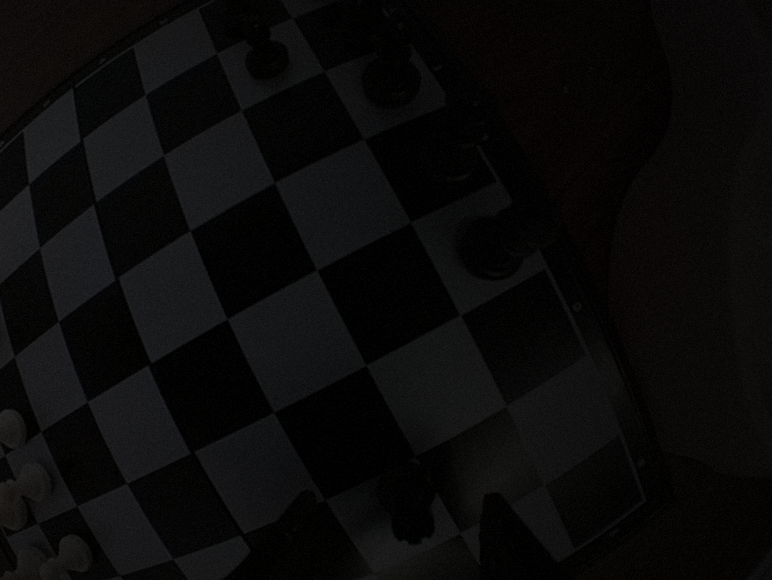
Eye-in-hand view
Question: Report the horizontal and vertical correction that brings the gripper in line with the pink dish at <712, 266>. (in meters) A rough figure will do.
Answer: 0.09 to the right and 0.06 up

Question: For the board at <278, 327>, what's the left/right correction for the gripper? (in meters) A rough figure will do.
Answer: 0.04 to the left

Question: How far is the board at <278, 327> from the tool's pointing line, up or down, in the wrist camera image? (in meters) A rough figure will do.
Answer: 0.03 up

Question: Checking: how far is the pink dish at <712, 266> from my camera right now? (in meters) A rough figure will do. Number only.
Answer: 0.10

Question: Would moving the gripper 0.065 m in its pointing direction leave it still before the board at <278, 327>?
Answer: no

